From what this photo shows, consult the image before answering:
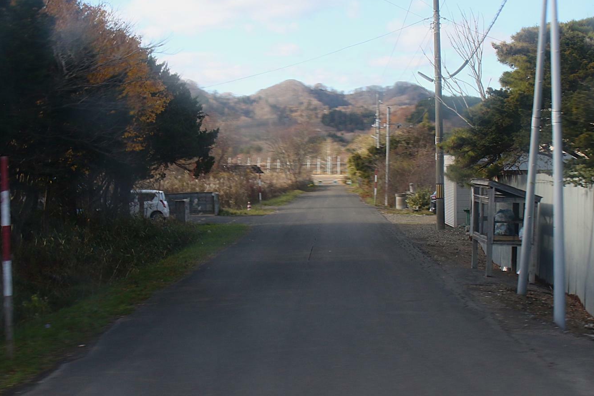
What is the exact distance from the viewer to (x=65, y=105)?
13.3 metres

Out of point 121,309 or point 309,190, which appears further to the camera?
point 309,190

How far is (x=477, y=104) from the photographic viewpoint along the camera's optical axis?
2013 cm

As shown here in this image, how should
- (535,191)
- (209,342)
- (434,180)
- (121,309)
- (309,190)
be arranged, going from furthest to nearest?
(309,190)
(434,180)
(535,191)
(121,309)
(209,342)

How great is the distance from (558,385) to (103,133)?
35.3 ft

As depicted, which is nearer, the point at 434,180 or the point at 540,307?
the point at 540,307

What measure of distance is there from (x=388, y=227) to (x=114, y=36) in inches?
534

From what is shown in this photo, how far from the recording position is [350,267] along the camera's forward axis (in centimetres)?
1495

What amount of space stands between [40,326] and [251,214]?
27272 millimetres

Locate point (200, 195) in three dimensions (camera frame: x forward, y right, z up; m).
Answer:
(36.01, -5.01, 0.11)

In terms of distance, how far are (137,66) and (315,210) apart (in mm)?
21247

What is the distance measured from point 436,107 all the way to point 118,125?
14.3 metres

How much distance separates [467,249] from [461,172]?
2.29 m

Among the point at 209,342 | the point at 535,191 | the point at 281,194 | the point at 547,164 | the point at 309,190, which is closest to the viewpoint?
the point at 209,342

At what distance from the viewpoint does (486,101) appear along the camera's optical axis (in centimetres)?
1830

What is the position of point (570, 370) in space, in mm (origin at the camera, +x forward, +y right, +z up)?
(6871, 2721, -1710)

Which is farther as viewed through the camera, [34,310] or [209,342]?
[34,310]

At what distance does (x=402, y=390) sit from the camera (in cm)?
613

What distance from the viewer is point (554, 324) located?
31.0ft

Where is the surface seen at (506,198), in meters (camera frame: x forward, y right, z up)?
(13.39, 4.05, 0.00)

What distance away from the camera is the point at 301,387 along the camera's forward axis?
6.24m

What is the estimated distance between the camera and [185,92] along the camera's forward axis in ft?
88.1

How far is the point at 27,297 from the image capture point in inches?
509
